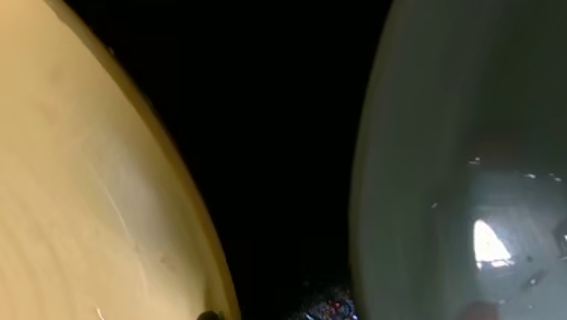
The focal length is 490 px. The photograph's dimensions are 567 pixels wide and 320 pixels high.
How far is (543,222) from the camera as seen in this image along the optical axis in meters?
0.09

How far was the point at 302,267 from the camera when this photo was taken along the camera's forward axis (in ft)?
0.32

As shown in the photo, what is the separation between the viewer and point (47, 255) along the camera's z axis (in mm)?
102

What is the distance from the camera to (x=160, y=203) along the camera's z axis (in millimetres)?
95

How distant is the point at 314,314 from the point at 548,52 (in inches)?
2.48

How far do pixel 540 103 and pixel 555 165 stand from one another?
11mm

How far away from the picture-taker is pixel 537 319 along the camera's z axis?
9.5cm

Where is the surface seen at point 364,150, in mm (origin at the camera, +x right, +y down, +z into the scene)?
(14, -2, 90)

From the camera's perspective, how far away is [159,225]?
97 mm

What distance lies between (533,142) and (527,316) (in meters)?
0.03

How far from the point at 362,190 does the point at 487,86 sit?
2.7 centimetres

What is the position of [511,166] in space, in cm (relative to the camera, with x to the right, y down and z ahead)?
(3.9, 0.1, 8.9)

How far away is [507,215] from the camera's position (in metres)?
0.09

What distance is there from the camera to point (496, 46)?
0.09m

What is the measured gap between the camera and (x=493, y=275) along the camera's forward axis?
94mm

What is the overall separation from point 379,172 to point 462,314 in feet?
0.11

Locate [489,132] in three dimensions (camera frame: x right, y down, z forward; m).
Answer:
(0.035, -0.005, 0.089)
